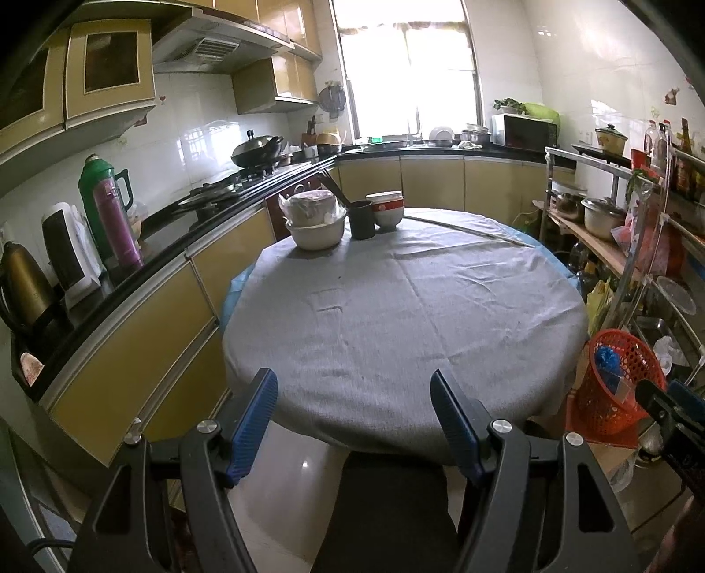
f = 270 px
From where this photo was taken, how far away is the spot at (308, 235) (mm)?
approximately 724 millimeters
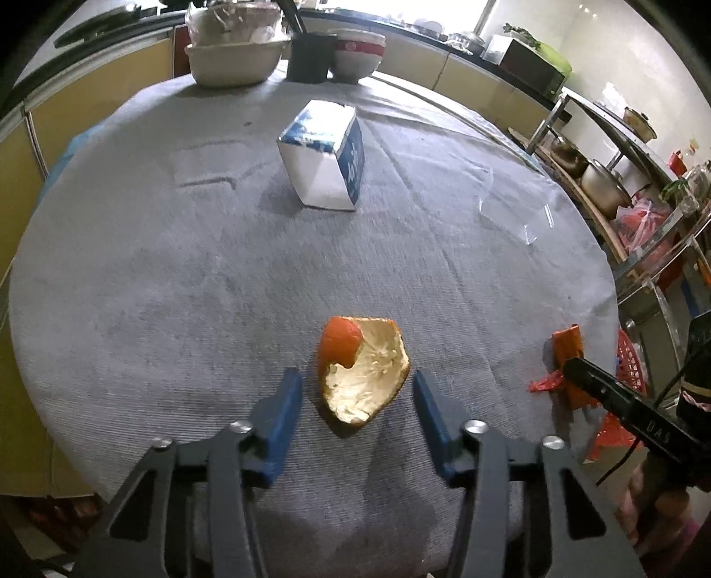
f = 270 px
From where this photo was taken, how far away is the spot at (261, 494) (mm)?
approximately 95 millimeters
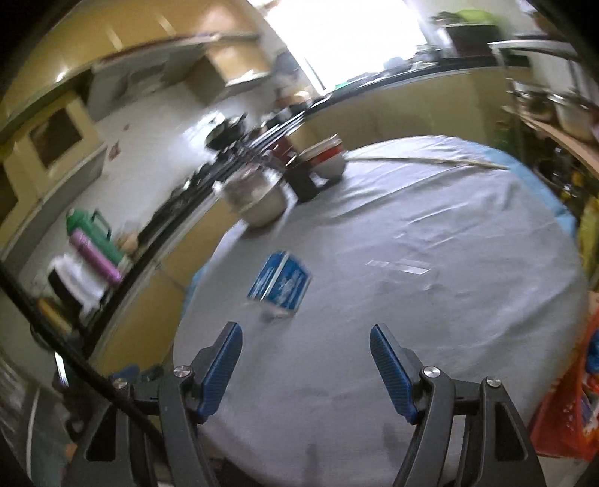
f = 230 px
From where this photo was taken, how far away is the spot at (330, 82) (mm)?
approximately 1627 millimeters
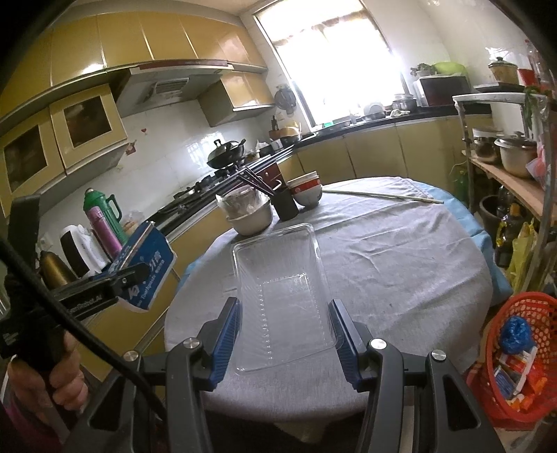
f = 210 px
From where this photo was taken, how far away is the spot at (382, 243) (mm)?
approximately 419 millimeters
